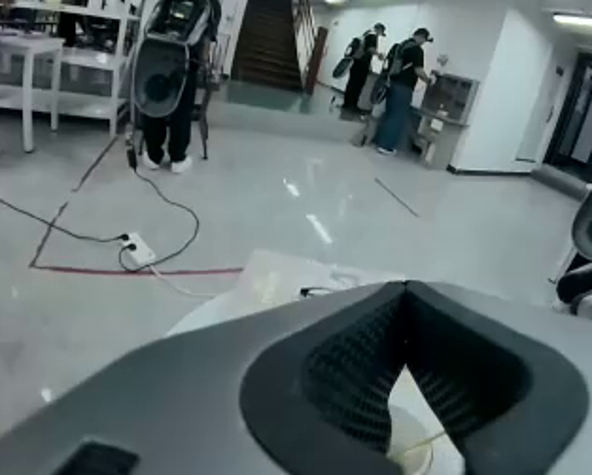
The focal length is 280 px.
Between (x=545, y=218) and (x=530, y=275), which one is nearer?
(x=530, y=275)

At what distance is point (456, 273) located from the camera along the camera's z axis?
1.657m

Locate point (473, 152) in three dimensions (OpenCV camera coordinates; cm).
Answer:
(234.4, -105.8, 317.7)

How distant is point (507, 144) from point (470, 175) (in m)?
0.881

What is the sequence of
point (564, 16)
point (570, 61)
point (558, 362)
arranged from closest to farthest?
point (558, 362), point (564, 16), point (570, 61)

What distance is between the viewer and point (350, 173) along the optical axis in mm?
2783

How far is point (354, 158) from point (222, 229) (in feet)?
6.430

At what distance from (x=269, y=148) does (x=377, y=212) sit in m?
1.383

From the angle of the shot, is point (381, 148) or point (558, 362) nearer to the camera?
point (558, 362)

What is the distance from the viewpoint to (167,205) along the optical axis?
6.020ft

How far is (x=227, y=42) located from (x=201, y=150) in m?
3.107

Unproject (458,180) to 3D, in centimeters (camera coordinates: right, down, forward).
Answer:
(199.7, -63.4, 311.4)

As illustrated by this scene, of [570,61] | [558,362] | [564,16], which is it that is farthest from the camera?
[570,61]

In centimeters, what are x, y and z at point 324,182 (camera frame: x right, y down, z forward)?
(23.4, -46.9, 248.7)

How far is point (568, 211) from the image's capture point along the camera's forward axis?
2781 mm

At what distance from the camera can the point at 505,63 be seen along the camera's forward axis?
2432mm

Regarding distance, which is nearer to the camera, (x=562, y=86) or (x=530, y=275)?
(x=530, y=275)

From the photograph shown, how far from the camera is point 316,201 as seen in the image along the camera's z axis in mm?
2202

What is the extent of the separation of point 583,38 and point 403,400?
559.8 centimetres

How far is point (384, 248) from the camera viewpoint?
181.3 cm

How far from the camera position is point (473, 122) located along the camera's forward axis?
2.872m

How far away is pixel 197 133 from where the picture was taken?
289.2 centimetres

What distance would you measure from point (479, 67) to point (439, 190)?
1.754 meters
